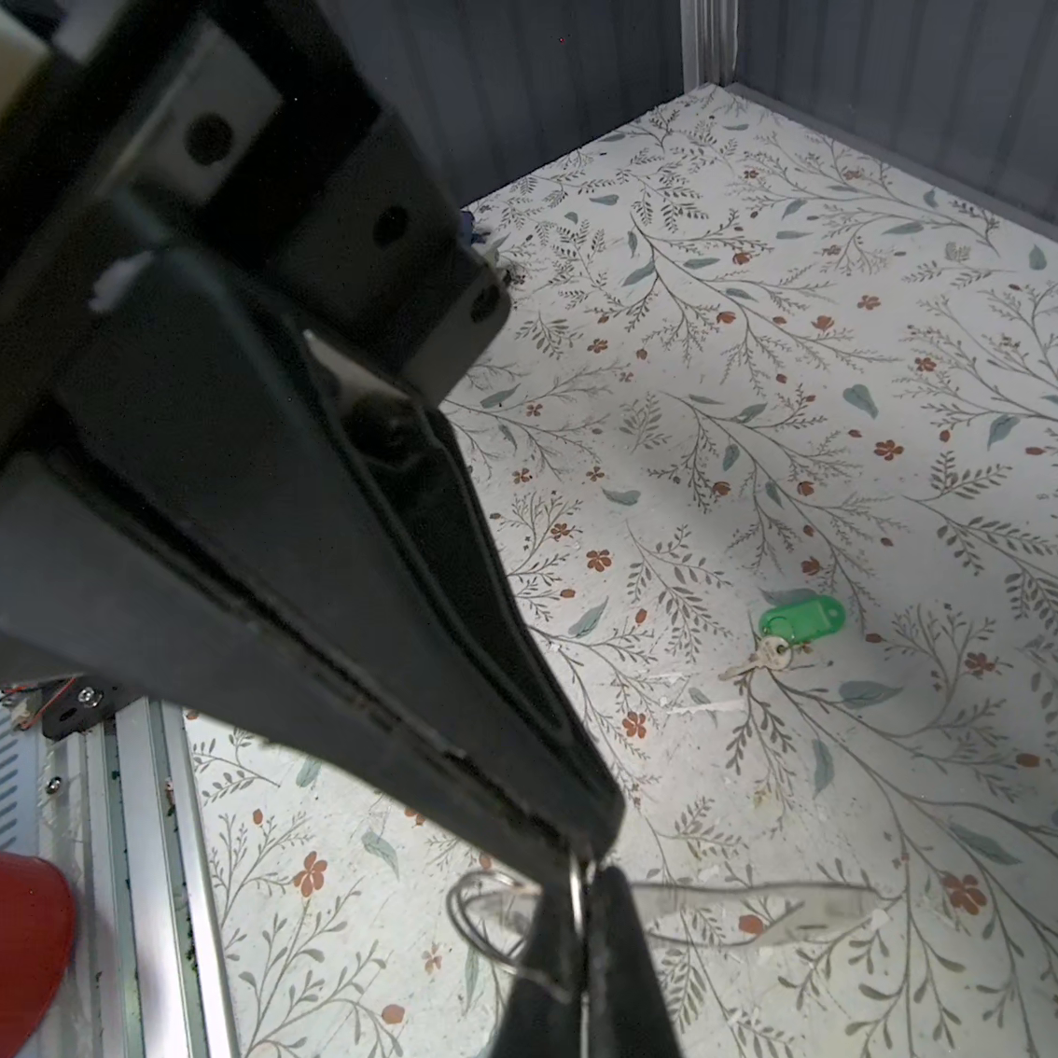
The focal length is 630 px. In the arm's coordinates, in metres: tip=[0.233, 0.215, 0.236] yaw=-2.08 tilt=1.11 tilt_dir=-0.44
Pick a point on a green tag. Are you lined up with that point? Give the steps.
Green tag: pixel (800, 619)
Where the gripper would land if lowered vertically: (581, 903)
Gap right in the picture ≈ 0.091 m
Gap up in the picture ≈ 0.164 m
Picture right, in the arm's axes = (cos(yaw), sin(yaw)) = (cos(-2.08), sin(-2.08)) = (-0.487, -0.873)
Picture up, in the arm's axes = (-sin(yaw), cos(yaw)) = (0.873, -0.487)
Move = gap right · picture right + gap up · picture up = 0.091 · (-0.487, -0.873) + 0.164 · (0.873, -0.487) = (0.099, -0.159) m
Target = tip + move = (0.233, 0.215) + (0.099, -0.159) = (0.332, 0.056) m
Distance to move = √(0.099² + (-0.159)²) = 0.187 m
Lined up (within 0.02 m)? 0.187 ≥ 0.02, so no
